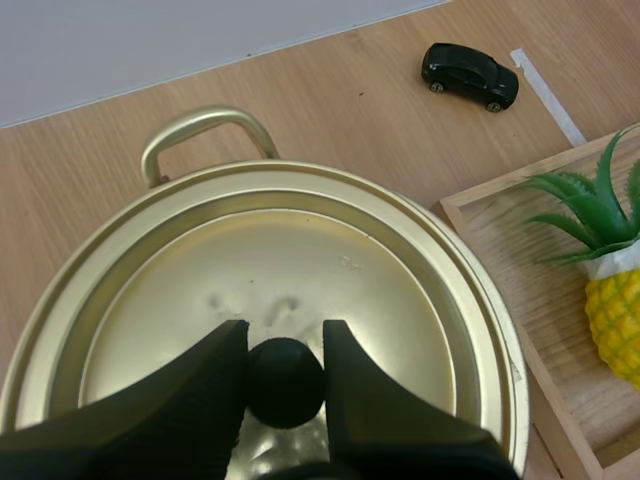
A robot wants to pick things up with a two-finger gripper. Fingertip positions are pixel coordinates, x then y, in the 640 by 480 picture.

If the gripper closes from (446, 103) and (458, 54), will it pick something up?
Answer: Yes

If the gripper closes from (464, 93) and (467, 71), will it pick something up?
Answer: No

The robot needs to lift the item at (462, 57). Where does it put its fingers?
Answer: [[409, 63], [522, 103]]

